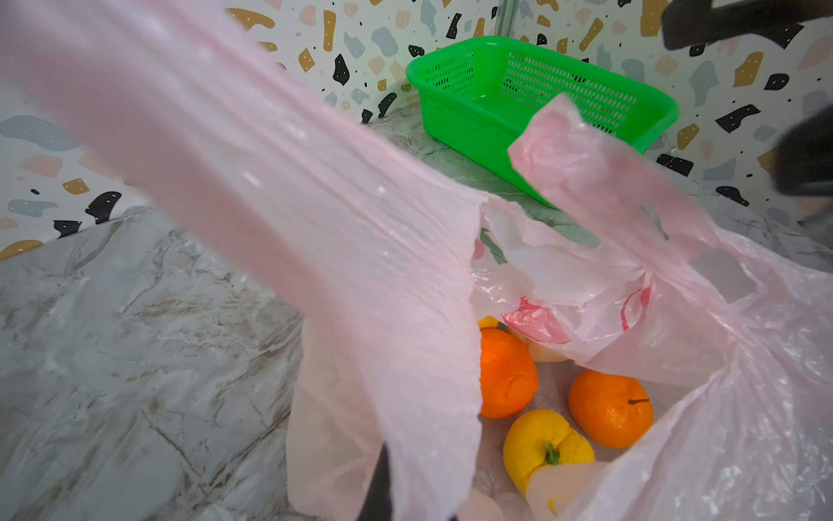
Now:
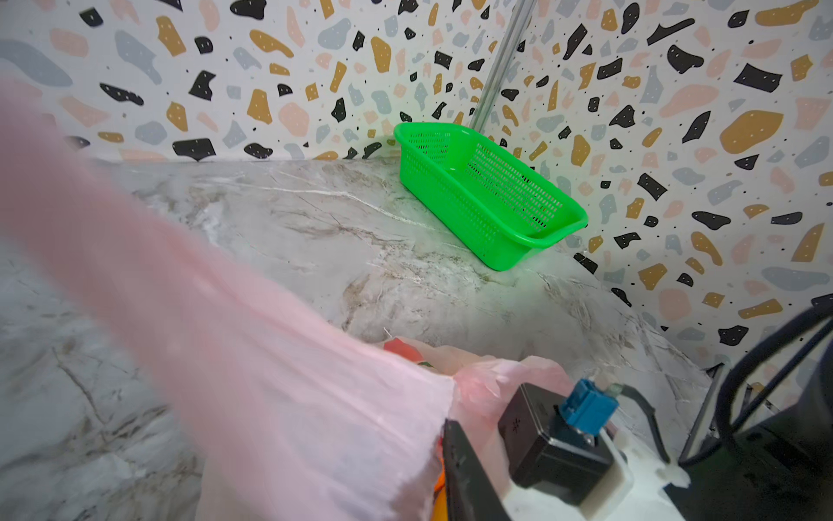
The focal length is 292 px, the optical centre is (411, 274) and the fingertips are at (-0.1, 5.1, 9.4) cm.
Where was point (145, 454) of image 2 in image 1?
[242, 500]
